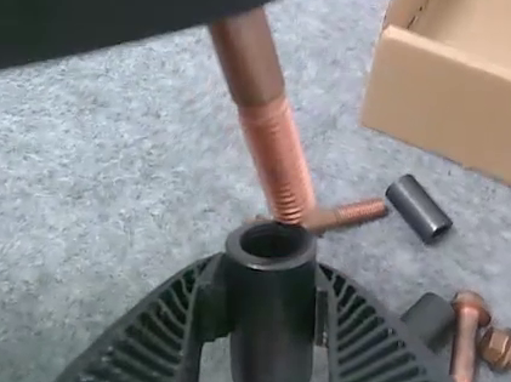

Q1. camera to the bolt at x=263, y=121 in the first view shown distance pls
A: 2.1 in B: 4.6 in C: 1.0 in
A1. B

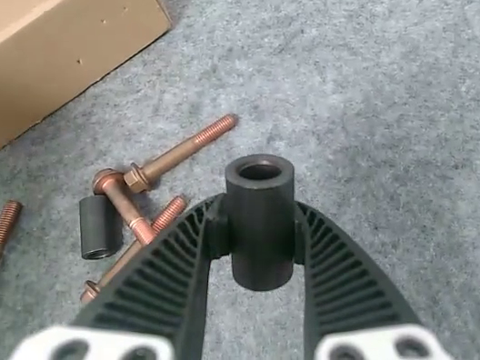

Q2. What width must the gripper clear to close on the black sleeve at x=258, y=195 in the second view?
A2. 0.7 in

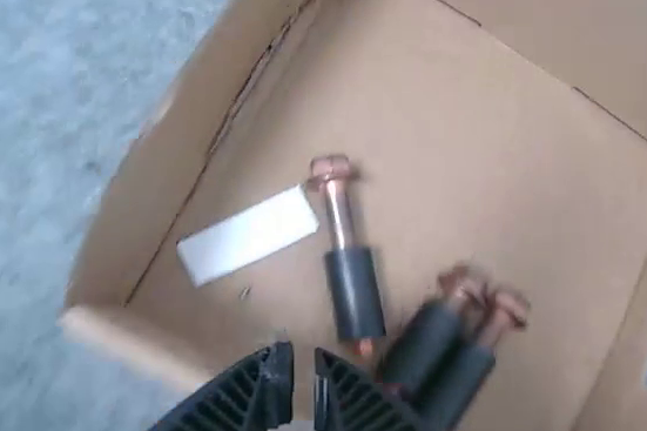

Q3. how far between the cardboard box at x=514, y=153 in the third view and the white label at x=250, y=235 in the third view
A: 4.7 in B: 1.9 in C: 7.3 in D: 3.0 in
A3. A

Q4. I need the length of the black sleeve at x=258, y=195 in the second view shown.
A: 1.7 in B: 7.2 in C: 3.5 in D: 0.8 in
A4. A

